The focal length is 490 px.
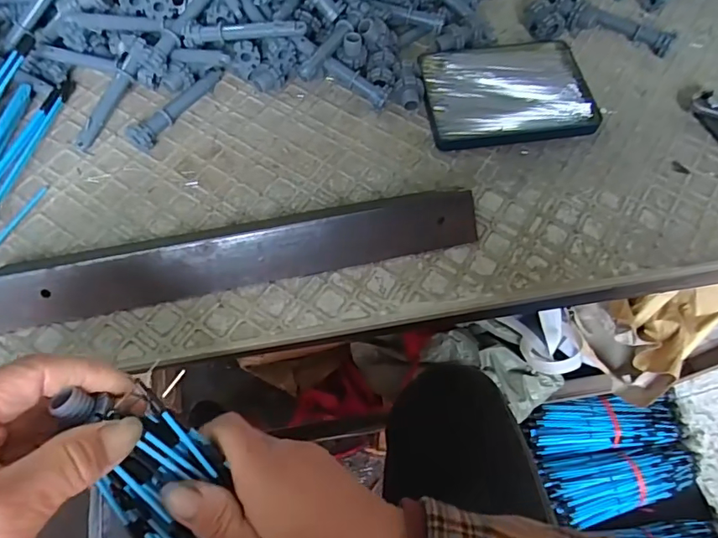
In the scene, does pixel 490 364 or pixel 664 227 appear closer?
pixel 664 227

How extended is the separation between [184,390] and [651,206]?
0.956m

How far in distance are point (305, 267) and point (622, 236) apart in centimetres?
22.2

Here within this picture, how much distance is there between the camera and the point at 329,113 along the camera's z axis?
0.390 m

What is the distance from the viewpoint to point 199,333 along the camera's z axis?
1.015 feet

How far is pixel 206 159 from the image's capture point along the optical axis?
0.369m

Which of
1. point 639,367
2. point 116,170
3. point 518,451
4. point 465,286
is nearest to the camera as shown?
point 465,286

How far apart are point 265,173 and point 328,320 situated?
4.99 inches

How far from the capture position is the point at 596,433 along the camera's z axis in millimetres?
927

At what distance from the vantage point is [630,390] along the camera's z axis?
0.828 metres

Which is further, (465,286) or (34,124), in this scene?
(34,124)

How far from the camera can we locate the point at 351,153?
1.222ft

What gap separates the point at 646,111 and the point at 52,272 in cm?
44.6

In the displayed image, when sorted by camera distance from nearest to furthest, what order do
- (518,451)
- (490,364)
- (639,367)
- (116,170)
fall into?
(116,170), (518,451), (639,367), (490,364)

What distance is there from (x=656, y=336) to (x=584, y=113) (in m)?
0.561

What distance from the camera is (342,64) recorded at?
37.4cm

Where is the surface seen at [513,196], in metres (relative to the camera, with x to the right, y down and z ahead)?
(0.113, -0.053, 0.355)

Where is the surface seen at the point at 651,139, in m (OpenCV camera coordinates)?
(0.226, -0.100, 0.378)

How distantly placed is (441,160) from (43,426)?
0.977 ft

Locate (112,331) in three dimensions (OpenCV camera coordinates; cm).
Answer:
(-15.7, 4.0, 30.9)

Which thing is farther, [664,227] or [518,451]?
[518,451]

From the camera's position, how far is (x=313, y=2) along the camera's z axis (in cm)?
38.8

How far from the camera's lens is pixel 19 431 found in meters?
0.200
